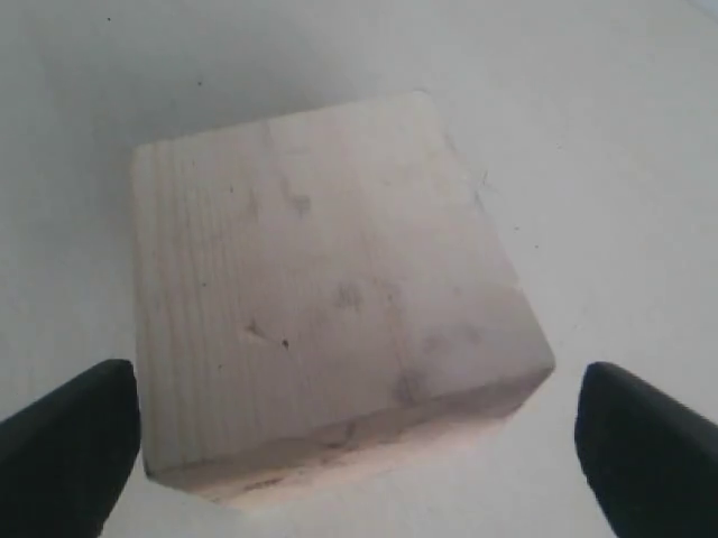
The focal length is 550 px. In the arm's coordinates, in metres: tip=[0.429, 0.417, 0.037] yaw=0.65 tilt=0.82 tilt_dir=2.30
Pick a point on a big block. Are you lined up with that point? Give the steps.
Big block: at (327, 281)
Spot straight below the gripper: (354, 394)
Error right in the image ≈ -0.005 m
Error up in the image ≈ 0.020 m
Image right, in the arm's axes = (cos(yaw), sin(yaw)) = (cos(0.65), sin(0.65)) = (0.796, 0.605)
Image up, in the arm's axes = (-sin(yaw), cos(yaw)) = (-0.605, 0.796)
Move = error right × image right + error up × image up = -0.005 × (0.796, 0.605) + 0.020 × (-0.605, 0.796) = (-0.016, 0.013) m
Target = tip + move = (0.429, 0.417) + (-0.016, 0.013) = (0.413, 0.430) m
Length of the move = √((-0.016)² + 0.013²) = 0.021 m
Lined up (within 0.02 m)? 0.021 ≥ 0.02, so no
